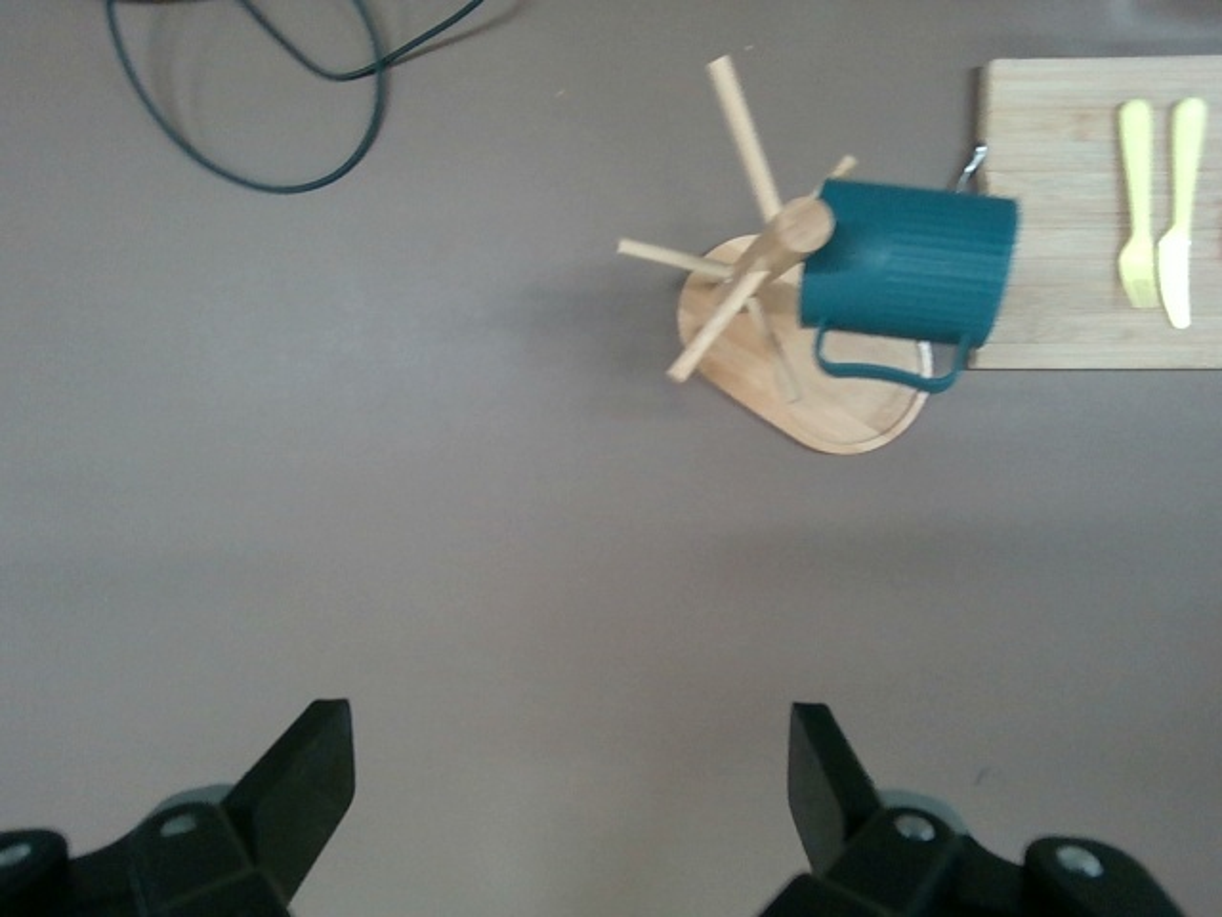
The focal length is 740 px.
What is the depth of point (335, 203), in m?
0.609
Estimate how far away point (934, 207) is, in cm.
35.5
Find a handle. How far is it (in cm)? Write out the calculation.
Position in the image: (1135, 113)
Opposite edges: (1136, 100), (1136, 234)
Apparent size = 234 − 100 = 134 px
True size ≈ 10.1 cm
Distance = focal length × true size / apparent size = 740 × 10.1 / 134 = 55.8 cm
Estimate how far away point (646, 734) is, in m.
0.653
